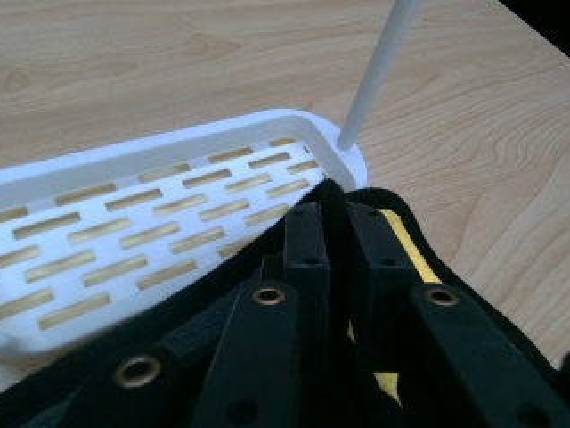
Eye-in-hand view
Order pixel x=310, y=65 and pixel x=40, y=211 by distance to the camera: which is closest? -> Pixel x=40, y=211.
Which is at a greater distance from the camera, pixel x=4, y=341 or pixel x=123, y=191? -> Pixel x=123, y=191.
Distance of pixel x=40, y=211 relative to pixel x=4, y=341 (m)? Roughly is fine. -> Approx. 0.05 metres.
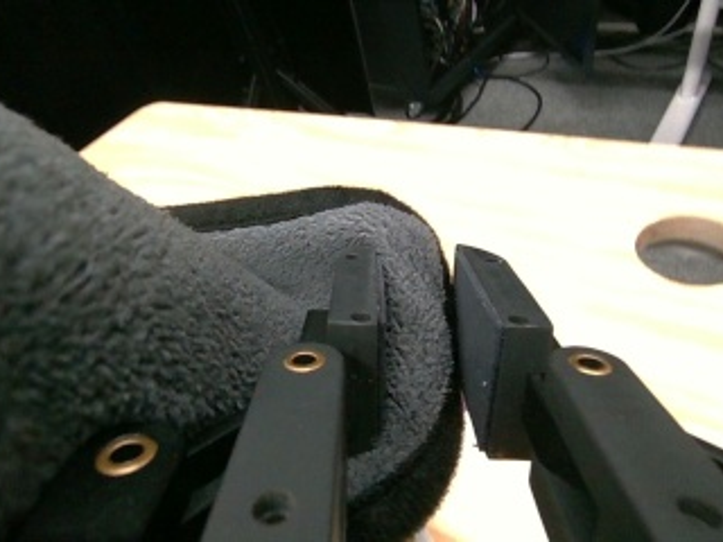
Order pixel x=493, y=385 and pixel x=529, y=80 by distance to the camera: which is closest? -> Pixel x=493, y=385.
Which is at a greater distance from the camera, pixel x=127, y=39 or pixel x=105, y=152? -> Pixel x=127, y=39.
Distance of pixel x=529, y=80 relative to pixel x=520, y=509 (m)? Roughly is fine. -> Approx. 1.69 metres.
